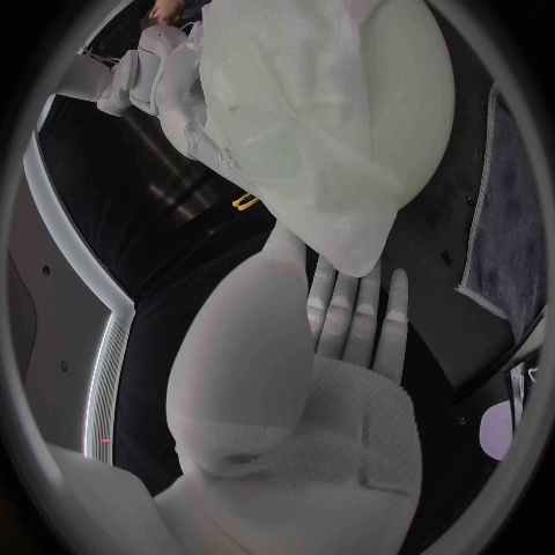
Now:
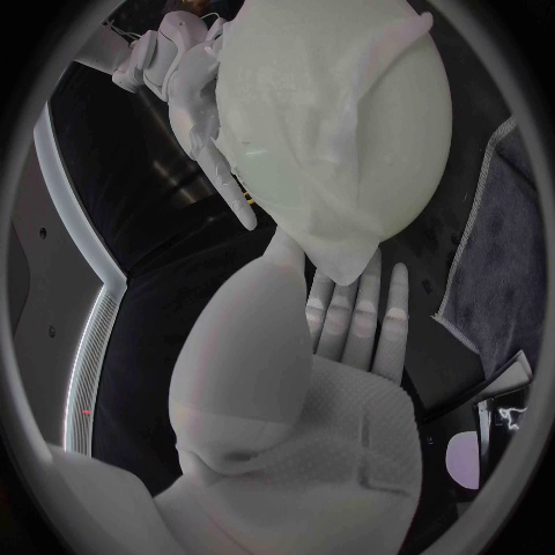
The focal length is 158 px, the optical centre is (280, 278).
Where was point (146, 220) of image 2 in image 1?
[147, 243]
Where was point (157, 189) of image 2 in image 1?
[155, 210]
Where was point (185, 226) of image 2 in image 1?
[186, 243]
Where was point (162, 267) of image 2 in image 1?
[167, 287]
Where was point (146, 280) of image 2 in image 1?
[152, 302]
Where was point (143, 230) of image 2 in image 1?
[145, 253]
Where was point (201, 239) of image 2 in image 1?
[204, 254]
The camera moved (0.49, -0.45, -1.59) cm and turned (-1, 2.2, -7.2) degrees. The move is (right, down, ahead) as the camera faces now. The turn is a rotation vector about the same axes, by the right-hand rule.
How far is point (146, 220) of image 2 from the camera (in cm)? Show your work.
In image 1: (147, 243)
Lens distortion: too large to triangulate
Depth ≈ 87.1 cm
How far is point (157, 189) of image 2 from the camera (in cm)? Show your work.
In image 1: (155, 210)
Lens distortion: too large to triangulate
Depth ≈ 79.3 cm
